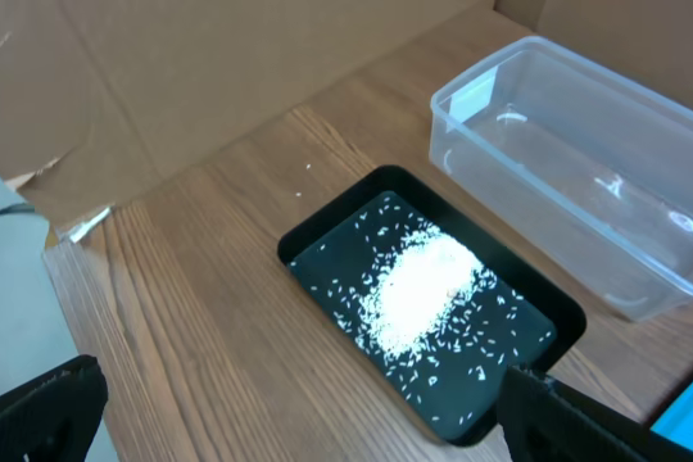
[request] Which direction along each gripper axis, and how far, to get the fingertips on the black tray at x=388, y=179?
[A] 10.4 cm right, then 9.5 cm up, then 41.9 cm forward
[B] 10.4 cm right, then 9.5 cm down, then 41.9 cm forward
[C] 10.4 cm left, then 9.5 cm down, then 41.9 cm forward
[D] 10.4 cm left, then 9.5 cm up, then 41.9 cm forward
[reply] B
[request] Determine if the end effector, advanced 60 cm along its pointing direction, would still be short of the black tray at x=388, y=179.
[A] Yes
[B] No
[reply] B
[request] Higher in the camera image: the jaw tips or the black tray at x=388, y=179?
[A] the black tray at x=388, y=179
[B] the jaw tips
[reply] A
